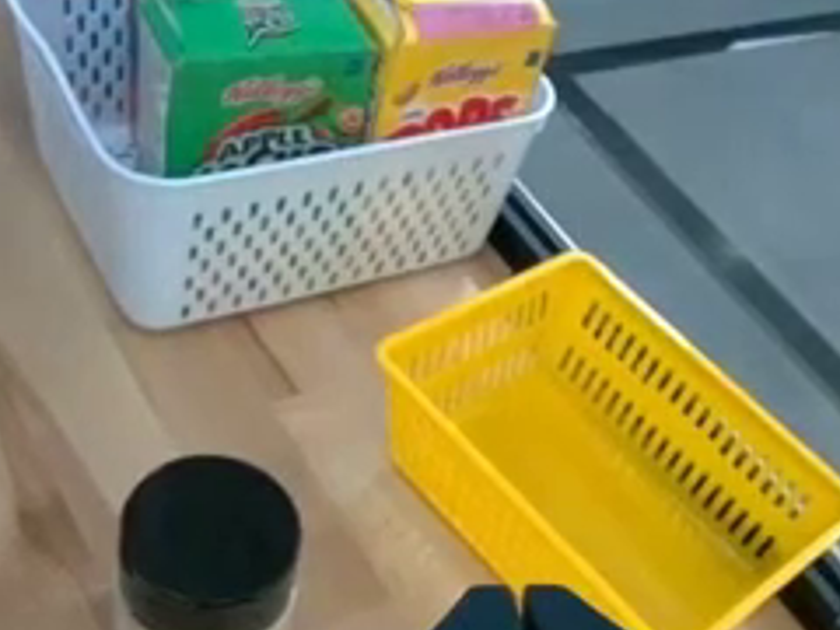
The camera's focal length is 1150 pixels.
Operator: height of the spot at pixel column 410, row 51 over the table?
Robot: Roughly 12.0 cm
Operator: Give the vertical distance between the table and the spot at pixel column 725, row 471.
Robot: Roughly 2.9 cm
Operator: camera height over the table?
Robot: Roughly 34.4 cm
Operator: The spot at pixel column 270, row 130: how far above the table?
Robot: Roughly 9.4 cm
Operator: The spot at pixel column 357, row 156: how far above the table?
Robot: Roughly 8.5 cm
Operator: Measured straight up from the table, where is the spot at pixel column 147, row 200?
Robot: Roughly 7.8 cm
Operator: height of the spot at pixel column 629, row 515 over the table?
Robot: Roughly 0.0 cm
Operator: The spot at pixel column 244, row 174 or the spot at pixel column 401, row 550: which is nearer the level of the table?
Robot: The spot at pixel column 401, row 550
